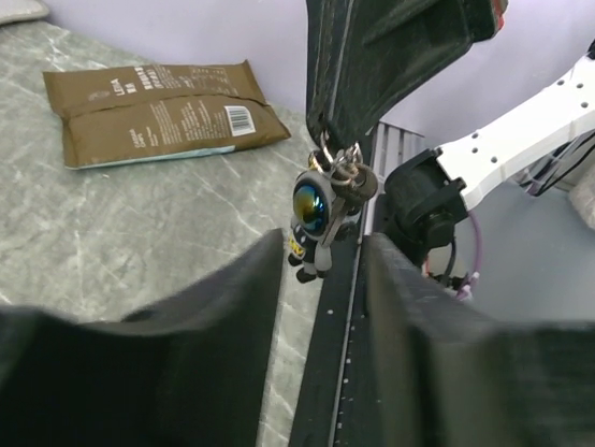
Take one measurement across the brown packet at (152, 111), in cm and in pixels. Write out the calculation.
Real size ≈ 27.8 cm
Opposite edges: (63, 120), (265, 100)
Size in the image = √((265 - 63)² + (120 - 100)²) = 203 px
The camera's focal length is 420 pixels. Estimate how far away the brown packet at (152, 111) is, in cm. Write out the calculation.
Depth = focal length · real size / size in the image = 420 · 27.8 / 203 = 57.5 cm
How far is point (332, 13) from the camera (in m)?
0.131
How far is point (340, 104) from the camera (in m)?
0.127
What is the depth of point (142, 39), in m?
0.704
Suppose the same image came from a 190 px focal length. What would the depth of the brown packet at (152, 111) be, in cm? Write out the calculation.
Depth = focal length · real size / size in the image = 190 · 27.8 / 203 = 26.0 cm
